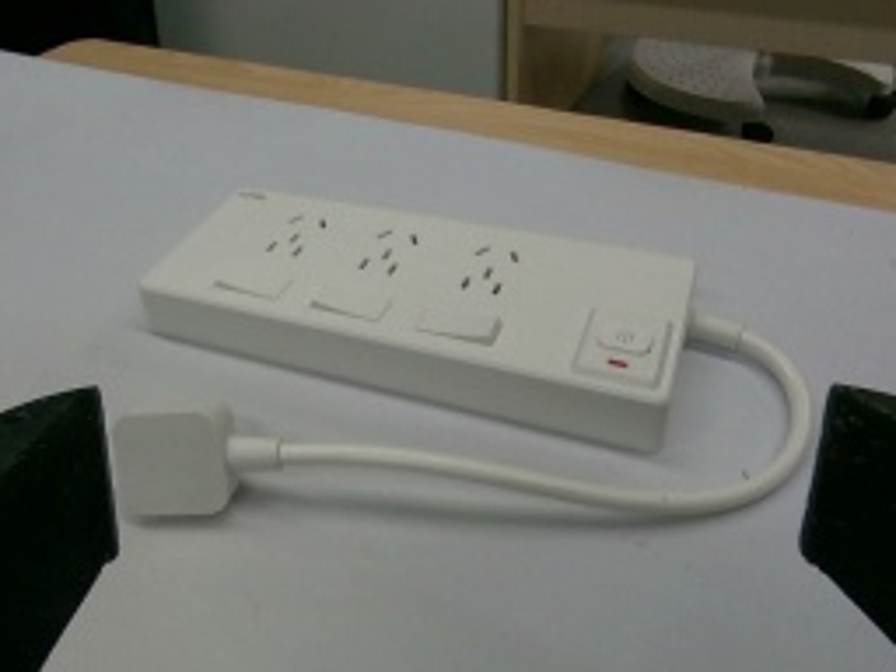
Input: From where this photo was taken, how far away is the power strip? Roughly is fine.
Output: 11 in
Input: real length of the power strip? Roughly is fine.
Output: 8 in
